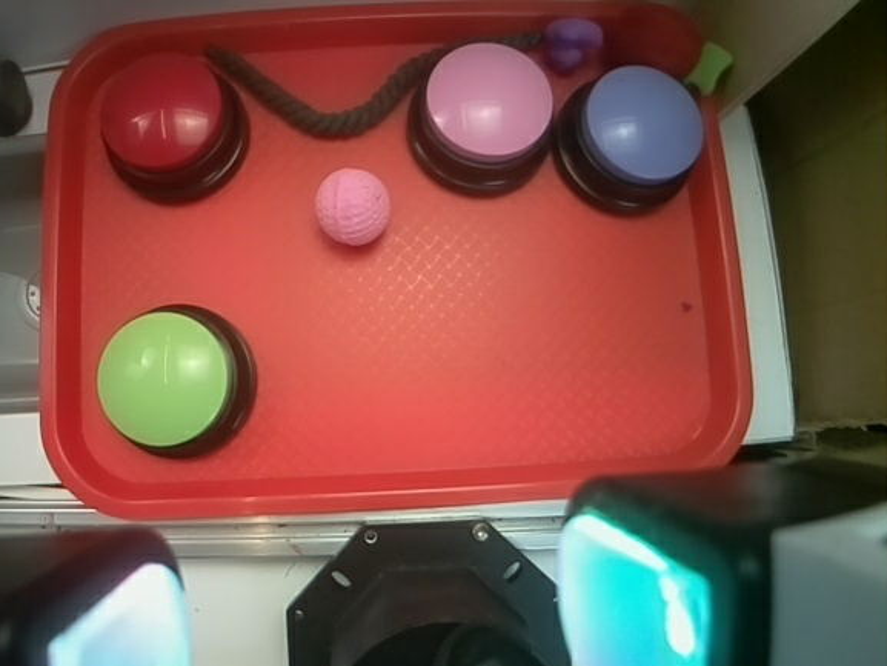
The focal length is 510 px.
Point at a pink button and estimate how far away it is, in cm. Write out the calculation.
Pixel: (486, 103)
Opposite edges: (425, 103), (552, 103)
Span in the image = 552 - 425 = 127 px
Real span: about 7.0 cm
Distance from the camera = focal length * real span / span in the image = 510 * 7.0 / 127 = 28.1 cm
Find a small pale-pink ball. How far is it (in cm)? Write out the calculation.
Pixel: (352, 205)
Opposite edges: (346, 244), (359, 170)
Span in the image = sqrt((359 - 346)^2 + (244 - 170)^2) = 75 px
Real span: about 4.0 cm
Distance from the camera = focal length * real span / span in the image = 510 * 4.0 / 75 = 27.2 cm
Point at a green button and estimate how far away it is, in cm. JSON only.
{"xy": [165, 379], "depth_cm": 26.0}
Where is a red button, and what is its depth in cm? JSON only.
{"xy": [165, 116], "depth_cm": 26.9}
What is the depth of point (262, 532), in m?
0.287
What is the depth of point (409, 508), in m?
0.282
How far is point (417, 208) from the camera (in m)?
0.299
